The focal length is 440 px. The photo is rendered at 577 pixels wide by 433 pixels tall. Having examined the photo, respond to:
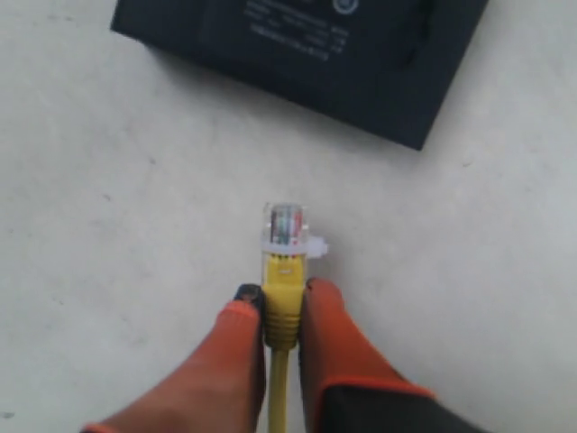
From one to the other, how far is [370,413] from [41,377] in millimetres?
134

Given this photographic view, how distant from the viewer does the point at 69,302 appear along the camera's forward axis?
146 mm

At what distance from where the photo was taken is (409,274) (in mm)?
147

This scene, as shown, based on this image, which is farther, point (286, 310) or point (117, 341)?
point (117, 341)

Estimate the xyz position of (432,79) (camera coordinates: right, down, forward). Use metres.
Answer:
(0.036, -0.029, 0.110)

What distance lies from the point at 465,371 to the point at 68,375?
5.37 inches

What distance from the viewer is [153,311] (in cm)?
14.8

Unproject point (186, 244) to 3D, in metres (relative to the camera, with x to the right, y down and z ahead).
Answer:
(-0.032, 0.015, 0.142)

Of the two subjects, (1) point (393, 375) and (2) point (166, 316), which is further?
(2) point (166, 316)

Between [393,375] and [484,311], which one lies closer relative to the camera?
[393,375]

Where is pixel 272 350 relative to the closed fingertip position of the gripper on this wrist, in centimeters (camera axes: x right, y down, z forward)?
(-0.3, 0.8, -0.2)

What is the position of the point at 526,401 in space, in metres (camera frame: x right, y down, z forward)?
(0.085, 0.073, 0.160)

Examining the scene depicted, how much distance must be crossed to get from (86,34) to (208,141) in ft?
0.15

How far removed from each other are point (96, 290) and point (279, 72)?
0.304ft

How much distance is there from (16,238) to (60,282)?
0.02m

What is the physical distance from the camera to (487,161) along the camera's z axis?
0.14m

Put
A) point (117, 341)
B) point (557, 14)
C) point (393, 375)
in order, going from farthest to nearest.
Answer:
point (117, 341)
point (557, 14)
point (393, 375)

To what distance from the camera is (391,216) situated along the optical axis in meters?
0.14

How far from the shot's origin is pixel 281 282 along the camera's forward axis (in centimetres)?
11.4

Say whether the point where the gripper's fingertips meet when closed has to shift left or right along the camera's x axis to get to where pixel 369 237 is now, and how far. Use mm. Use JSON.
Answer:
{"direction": "right", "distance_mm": 27}

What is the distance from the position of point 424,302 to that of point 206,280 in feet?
0.24

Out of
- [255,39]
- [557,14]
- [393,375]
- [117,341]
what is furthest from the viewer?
[117,341]

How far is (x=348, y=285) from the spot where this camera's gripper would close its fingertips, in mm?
34

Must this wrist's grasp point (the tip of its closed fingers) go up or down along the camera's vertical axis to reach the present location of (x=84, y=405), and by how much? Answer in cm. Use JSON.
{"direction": "down", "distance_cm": 4.0}

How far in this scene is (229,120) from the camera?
13.4 cm

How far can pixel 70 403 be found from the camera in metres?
0.15

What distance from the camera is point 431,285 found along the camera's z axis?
0.15m
